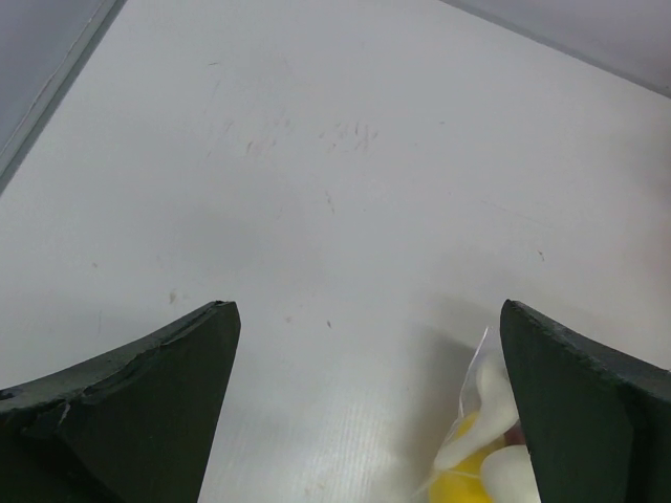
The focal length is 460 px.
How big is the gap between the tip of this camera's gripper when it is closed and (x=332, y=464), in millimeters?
270

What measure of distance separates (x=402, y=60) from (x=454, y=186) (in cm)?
16.7

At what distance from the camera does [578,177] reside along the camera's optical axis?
505 millimetres

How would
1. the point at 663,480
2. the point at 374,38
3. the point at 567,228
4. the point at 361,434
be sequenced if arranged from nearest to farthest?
the point at 663,480 → the point at 361,434 → the point at 567,228 → the point at 374,38

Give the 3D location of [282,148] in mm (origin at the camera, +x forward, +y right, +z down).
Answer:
(461, -52, -103)

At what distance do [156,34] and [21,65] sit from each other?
0.411ft

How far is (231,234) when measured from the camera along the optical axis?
16.65 inches

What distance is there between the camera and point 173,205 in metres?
0.424

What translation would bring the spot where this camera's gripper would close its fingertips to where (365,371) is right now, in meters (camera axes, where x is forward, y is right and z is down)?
(0.249, 0.016, 0.085)

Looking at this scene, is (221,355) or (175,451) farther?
(221,355)

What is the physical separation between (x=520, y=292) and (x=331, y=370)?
206 millimetres

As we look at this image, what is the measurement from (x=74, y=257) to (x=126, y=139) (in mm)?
119

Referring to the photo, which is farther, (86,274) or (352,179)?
(352,179)

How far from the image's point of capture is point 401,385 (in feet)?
1.307

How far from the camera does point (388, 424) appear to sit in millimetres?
386

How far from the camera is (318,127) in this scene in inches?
18.71

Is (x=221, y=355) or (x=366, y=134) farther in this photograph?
(x=366, y=134)

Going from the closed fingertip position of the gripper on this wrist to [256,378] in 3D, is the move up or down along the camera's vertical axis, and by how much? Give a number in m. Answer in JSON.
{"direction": "down", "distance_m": 0.086}

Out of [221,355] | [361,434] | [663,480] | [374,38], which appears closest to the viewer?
[663,480]

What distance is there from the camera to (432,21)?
1.814ft

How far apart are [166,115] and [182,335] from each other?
15.55 inches

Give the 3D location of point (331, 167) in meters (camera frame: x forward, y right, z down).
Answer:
(0.462, -0.003, -0.085)

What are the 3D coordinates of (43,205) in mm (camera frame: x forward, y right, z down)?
(407, -249, -39)

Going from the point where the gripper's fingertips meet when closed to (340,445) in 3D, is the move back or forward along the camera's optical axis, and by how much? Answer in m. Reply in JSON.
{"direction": "forward", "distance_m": 0.226}

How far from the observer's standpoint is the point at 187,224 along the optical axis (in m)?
0.420

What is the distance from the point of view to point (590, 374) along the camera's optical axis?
0.083 metres

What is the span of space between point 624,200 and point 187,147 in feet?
1.586
